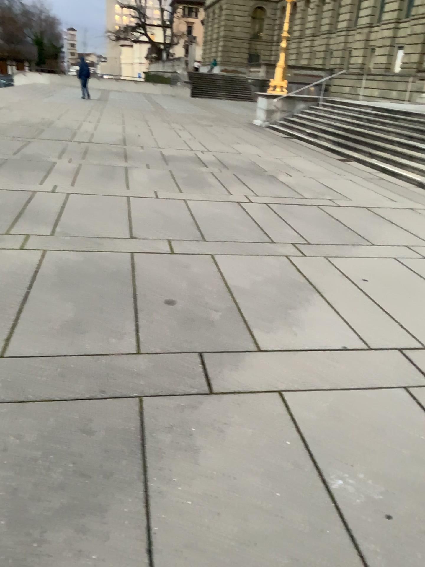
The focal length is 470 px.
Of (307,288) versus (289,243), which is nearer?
(307,288)

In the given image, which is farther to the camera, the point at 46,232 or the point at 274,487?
the point at 46,232

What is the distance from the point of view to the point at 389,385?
268cm

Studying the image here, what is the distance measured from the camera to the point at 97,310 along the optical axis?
319 centimetres

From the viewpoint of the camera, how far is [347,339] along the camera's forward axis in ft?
10.3

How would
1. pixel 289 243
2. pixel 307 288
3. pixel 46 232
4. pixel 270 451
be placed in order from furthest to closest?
1. pixel 289 243
2. pixel 46 232
3. pixel 307 288
4. pixel 270 451

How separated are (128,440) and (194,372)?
643 millimetres

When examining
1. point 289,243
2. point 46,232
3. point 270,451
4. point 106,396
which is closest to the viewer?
point 270,451

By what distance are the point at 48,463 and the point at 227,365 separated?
1.14 metres

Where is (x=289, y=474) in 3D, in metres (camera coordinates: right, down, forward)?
(0.33, 0.84, 2.00)

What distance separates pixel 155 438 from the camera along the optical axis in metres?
2.12

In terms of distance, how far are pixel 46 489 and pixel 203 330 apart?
58.2 inches

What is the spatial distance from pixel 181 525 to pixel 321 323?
1904 mm

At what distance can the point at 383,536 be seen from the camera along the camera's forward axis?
1754mm

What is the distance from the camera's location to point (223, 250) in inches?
178

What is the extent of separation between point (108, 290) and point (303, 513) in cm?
218

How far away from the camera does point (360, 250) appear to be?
488cm

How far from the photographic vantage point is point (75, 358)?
8.69 ft

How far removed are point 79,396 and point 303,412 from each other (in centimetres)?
113

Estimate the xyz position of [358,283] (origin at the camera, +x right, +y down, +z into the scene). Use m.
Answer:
(1.27, 0.05, 4.05)

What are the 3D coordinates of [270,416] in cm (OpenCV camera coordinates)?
(29, 69, 233)

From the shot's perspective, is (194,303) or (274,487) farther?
(194,303)

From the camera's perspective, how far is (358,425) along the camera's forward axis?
2.33 metres
